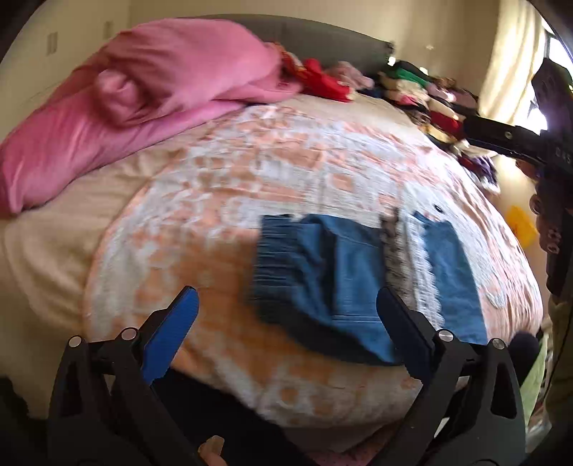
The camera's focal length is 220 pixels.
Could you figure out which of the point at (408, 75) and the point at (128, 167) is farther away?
the point at (408, 75)
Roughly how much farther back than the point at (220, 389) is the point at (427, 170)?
~15.0 inches
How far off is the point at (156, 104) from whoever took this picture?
~11.8 inches
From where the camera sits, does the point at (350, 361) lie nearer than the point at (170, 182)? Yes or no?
yes
